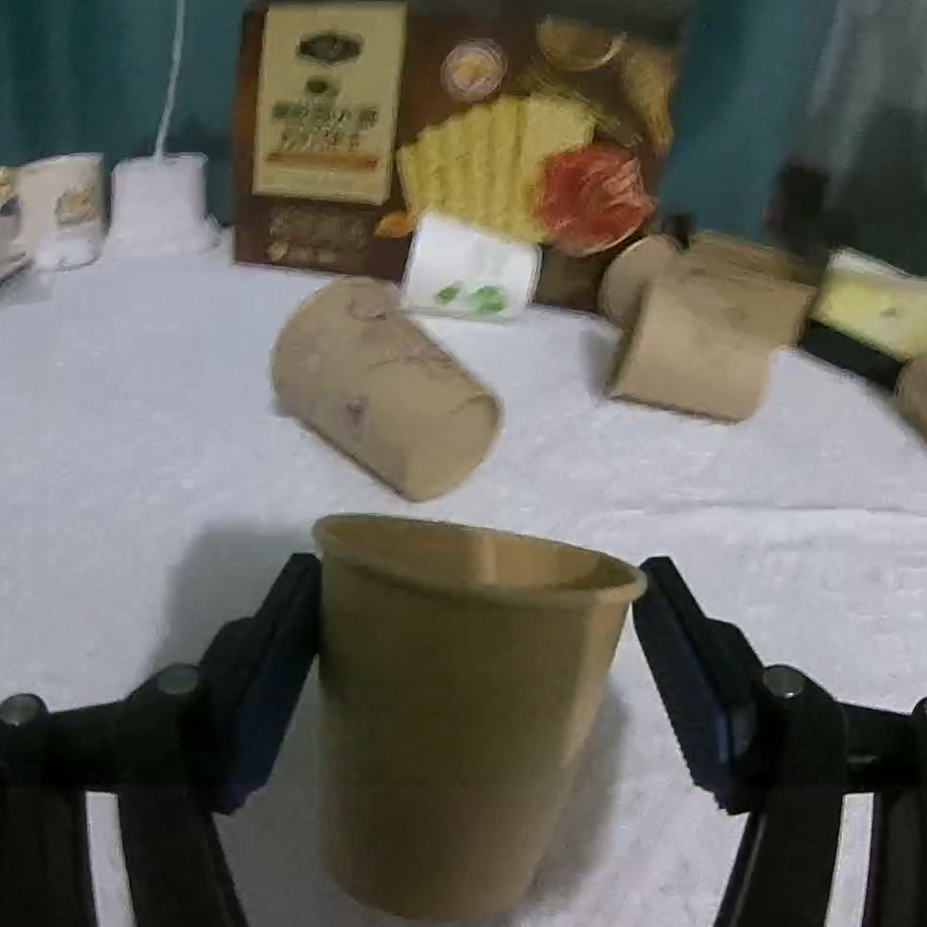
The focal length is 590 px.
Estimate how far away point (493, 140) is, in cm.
38.3
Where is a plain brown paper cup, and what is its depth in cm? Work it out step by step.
Location: (354, 367)
Endpoints: (299, 309), (467, 477)
Size in pixels = √((467 - 299)² + (477 - 309)²) = 238 px
Actual size ≈ 10.0 cm
Depth = focal length × actual size / size in pixels = 590 × 10.0 / 238 = 24.8 cm
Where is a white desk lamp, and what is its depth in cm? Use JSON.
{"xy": [158, 194], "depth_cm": 44.8}
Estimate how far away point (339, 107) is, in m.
0.378
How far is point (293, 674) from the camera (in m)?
0.091
